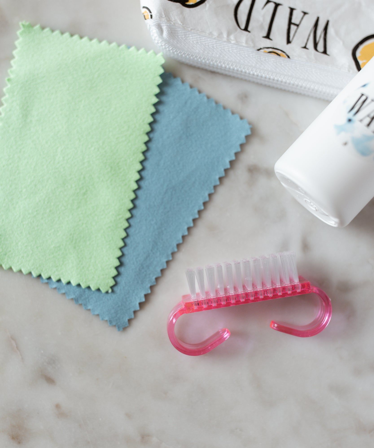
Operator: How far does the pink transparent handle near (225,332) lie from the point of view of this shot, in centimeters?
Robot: The z-distance from the camera to the pink transparent handle near (225,332) is 19.9 cm.
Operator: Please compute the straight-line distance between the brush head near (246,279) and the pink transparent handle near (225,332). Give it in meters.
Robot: A string stretched from the brush head near (246,279) to the pink transparent handle near (225,332) would measure 0.023 m.
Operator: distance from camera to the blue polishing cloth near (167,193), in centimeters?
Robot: Along the camera's viewing axis, the blue polishing cloth near (167,193) is 20.5 cm out.
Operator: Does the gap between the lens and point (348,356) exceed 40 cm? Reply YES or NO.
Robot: NO
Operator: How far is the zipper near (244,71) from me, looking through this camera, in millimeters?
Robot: From the viewpoint of this photo, the zipper near (244,71) is 200 mm away.
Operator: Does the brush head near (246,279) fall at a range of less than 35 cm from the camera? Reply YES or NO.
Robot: YES
